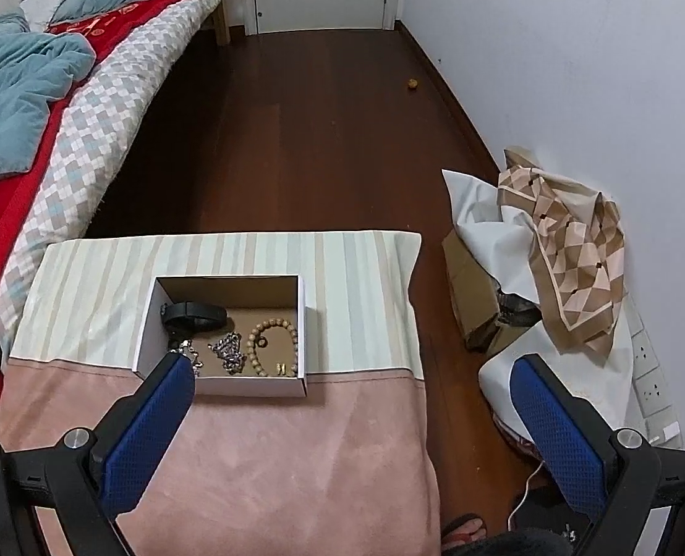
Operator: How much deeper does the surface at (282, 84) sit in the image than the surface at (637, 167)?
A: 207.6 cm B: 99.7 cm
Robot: B
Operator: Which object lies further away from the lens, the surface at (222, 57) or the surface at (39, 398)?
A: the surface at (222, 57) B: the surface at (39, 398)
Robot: A
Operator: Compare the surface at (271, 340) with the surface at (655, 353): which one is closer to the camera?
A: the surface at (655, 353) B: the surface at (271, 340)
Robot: B
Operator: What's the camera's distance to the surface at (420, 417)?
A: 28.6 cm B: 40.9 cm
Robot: B
